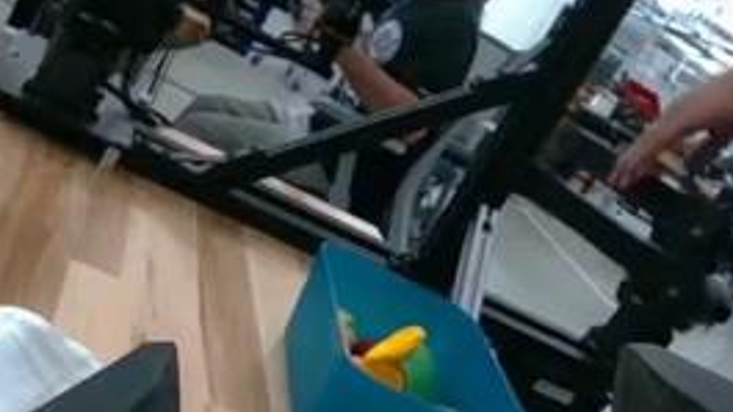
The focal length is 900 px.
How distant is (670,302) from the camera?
895 mm

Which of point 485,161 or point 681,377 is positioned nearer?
point 681,377

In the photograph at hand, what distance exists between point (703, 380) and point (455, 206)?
2.395 feet

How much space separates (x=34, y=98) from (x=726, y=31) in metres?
4.380

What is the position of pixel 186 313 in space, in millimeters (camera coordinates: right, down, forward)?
(-115, 69, 568)

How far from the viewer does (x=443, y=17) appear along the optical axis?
2.164m

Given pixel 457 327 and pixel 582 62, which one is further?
pixel 582 62

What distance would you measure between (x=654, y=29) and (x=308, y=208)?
4.116 meters

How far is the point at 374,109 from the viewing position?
2.119 m

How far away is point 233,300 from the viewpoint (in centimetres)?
62.3

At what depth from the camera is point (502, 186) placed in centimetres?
81.1

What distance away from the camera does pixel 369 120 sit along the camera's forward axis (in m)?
0.777

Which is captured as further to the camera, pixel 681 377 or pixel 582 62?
pixel 582 62

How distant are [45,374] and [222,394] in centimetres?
14.0

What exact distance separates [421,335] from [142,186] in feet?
0.956

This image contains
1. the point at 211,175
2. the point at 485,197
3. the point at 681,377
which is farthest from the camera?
the point at 485,197

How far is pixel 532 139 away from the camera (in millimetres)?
799

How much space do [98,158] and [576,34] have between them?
41.3cm

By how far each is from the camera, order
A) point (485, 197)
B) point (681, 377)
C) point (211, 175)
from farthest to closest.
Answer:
point (485, 197) > point (211, 175) > point (681, 377)

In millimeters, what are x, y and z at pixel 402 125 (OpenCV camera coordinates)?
(30, -69, 779)

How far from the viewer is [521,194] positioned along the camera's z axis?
2.776ft

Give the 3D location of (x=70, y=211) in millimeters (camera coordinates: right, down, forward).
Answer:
(-203, 4, 609)

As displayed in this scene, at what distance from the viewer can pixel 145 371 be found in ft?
0.308
